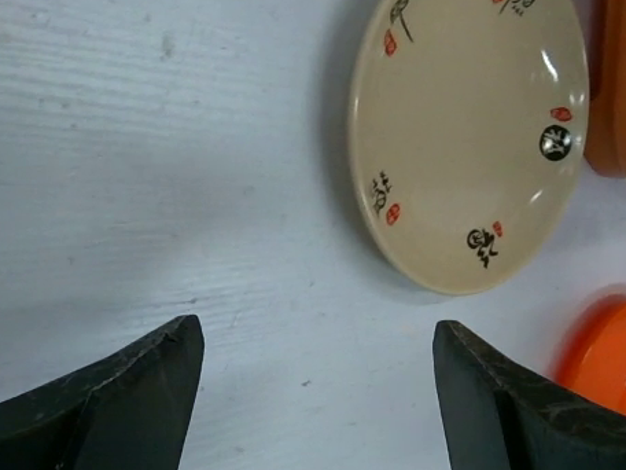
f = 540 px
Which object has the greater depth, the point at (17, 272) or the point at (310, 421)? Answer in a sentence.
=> Of the point at (17, 272) and the point at (310, 421), the one with the larger depth is the point at (310, 421).
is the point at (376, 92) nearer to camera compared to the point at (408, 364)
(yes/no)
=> Yes
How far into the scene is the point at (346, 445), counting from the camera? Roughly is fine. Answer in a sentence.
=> The depth of the point at (346, 445) is 24cm.
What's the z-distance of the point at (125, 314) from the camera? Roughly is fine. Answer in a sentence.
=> The distance from the camera to the point at (125, 314) is 17cm.
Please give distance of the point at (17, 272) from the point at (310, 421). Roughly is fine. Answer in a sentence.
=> The point at (17, 272) and the point at (310, 421) are 13cm apart.
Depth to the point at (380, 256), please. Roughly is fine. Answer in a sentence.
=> Seen from the camera, the point at (380, 256) lies at a depth of 24cm.
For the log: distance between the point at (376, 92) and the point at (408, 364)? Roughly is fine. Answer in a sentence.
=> As the crow flies, the point at (376, 92) to the point at (408, 364) is 13cm.
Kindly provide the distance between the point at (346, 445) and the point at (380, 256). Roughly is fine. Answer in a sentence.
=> Measured in 3D, the distance from the point at (346, 445) to the point at (380, 256) is 9cm.
